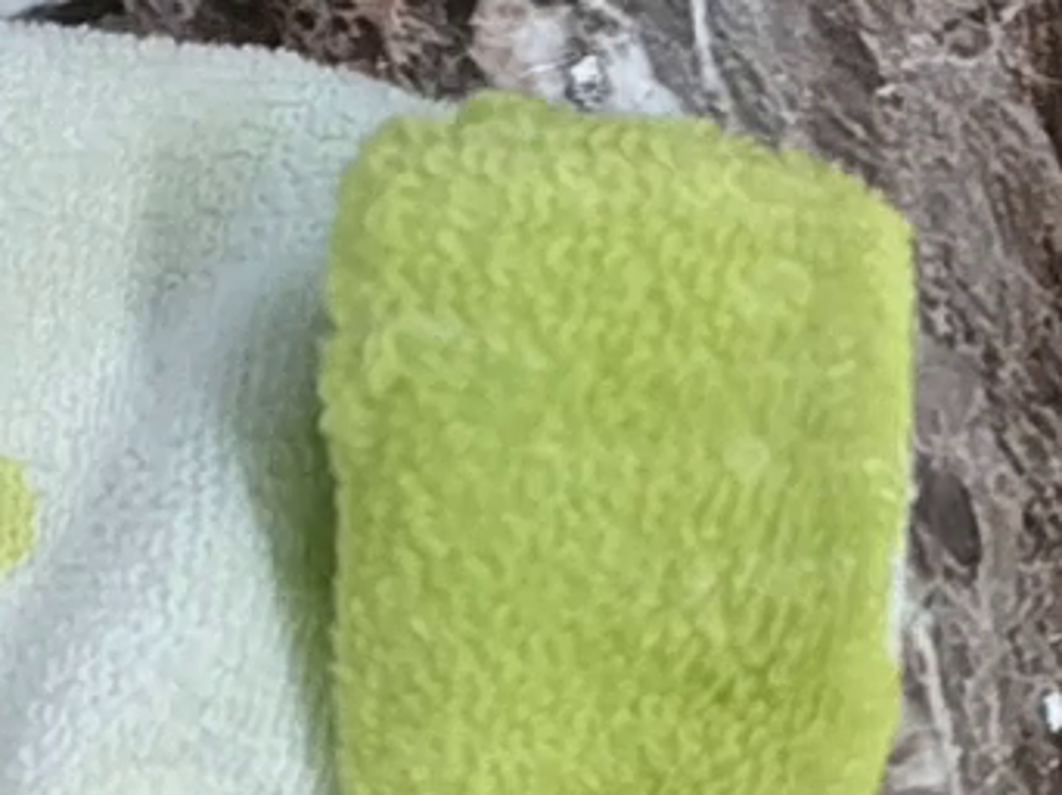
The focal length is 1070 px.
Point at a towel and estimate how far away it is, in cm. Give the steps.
Pixel: (619, 386)
Opposite edges: (336, 653), (892, 653)
Span in pixels = 892 − 336 = 556 px
Real span ≈ 4.1 cm
Distance = focal length × real span / span in pixels = 1070 × 4.1 / 556 = 7.9 cm
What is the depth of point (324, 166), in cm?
7.8
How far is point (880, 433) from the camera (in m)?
0.076
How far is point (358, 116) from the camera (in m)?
0.078
